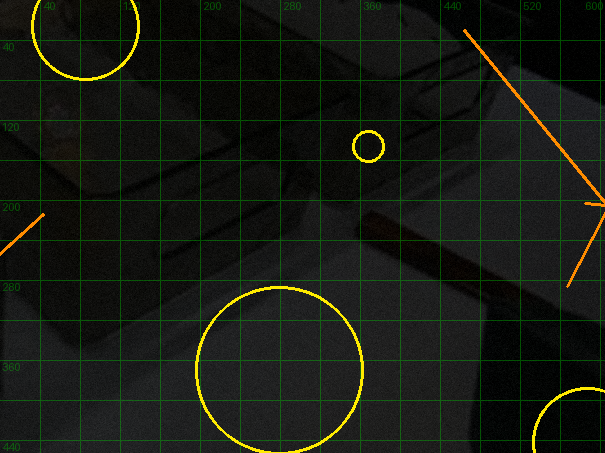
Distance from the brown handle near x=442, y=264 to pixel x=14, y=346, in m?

0.208m

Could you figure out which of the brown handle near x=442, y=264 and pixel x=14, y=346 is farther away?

The brown handle near x=442, y=264

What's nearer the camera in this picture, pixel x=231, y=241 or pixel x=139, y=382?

Pixel x=139, y=382

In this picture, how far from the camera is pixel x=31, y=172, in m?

0.241m

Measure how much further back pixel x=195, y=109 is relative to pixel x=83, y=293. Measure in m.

0.148m

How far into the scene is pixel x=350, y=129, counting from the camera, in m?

0.374m

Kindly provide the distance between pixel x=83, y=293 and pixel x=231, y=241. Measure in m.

0.085m

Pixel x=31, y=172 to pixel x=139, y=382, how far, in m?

0.091m

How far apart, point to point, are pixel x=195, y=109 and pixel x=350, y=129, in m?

0.088m

